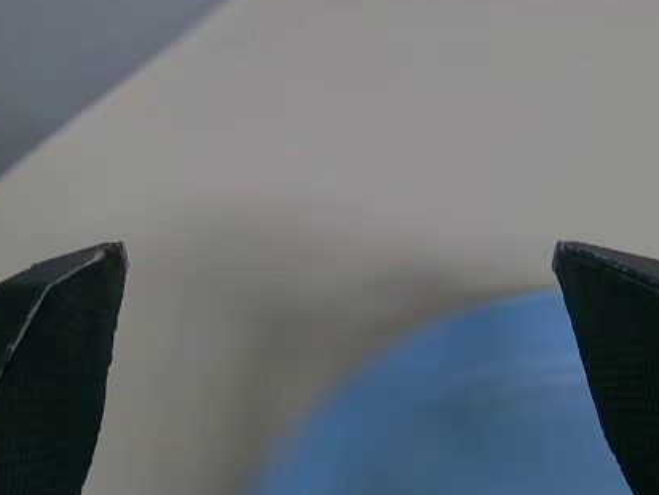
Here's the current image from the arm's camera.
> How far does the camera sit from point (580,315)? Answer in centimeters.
approx. 9.9 centimeters
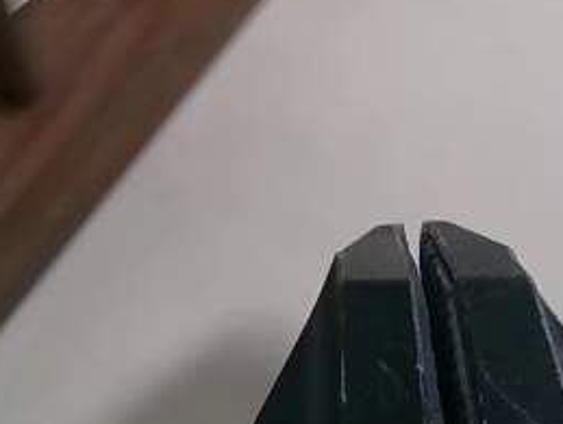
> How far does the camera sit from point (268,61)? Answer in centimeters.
approx. 16.7 centimeters
